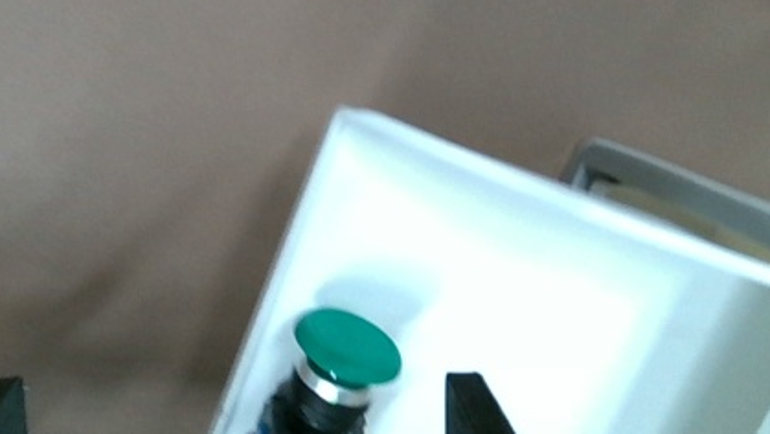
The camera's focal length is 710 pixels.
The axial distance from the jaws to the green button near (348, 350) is 2.7 inches.
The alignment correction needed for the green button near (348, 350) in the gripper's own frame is 1.3 inches right and 0.9 inches down.
